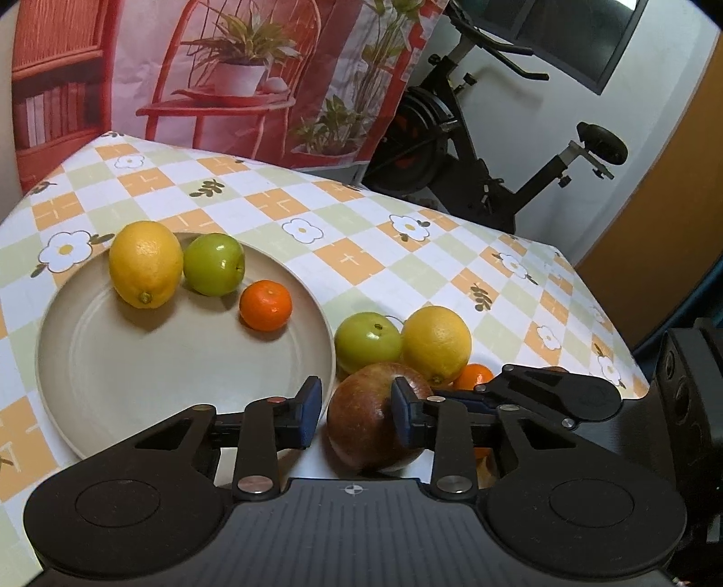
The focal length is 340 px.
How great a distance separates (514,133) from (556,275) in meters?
1.05

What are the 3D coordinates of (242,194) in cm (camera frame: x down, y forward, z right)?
(-12.4, 35.1, -12.5)

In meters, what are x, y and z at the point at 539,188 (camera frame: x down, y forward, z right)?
(-0.423, 1.043, 0.671)

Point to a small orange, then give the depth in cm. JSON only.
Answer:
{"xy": [265, 304], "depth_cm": 22.1}

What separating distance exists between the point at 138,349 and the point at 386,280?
23.3 cm

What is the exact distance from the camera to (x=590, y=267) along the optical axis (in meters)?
0.78

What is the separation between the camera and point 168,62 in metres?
0.48

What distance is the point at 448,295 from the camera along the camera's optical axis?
1.166 ft

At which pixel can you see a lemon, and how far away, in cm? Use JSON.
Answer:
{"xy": [146, 263], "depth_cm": 17.9}

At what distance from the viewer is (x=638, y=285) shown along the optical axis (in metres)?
0.69

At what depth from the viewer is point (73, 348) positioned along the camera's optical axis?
6.17 inches

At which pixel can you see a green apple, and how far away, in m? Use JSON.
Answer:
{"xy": [213, 263], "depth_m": 0.215}

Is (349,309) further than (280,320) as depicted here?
Yes

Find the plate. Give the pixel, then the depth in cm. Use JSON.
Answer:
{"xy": [136, 384], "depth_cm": 17.0}

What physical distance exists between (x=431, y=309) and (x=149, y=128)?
28.06 inches

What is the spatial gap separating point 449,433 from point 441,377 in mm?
151

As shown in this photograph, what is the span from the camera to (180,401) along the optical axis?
0.18m

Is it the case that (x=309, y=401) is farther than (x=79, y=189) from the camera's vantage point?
No

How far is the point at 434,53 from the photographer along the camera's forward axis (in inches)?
42.07

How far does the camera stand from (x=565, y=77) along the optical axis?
0.97 meters

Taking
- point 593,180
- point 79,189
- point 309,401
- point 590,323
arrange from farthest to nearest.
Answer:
point 593,180 → point 590,323 → point 79,189 → point 309,401
